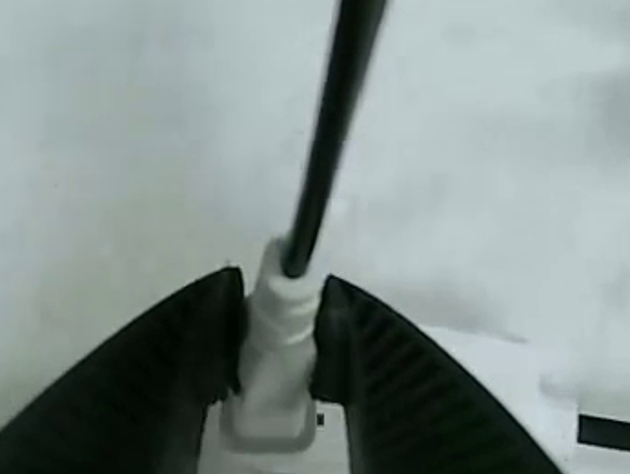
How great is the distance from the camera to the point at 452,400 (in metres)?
0.11

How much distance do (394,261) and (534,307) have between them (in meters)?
0.03

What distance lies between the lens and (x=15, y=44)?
8.58 inches

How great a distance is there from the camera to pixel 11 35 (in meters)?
0.22

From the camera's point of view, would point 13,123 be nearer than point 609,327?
No

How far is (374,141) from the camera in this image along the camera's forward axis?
0.653 ft

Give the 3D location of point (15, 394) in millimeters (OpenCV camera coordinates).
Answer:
(-64, 33, 177)

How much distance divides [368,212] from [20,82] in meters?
0.10

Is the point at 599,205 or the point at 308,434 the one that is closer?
the point at 308,434

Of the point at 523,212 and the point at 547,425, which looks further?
the point at 523,212

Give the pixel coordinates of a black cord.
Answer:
(357,0)

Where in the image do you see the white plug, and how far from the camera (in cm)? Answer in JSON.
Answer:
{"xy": [275, 352], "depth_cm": 12.8}

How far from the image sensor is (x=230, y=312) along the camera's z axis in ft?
0.43

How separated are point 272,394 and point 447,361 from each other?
0.03m

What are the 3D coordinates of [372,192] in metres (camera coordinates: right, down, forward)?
(0.013, -0.010, 0.193)

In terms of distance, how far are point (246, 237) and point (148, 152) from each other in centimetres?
3.5

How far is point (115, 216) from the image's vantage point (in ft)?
0.64

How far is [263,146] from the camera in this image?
0.654ft

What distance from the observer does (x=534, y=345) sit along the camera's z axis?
0.558 ft
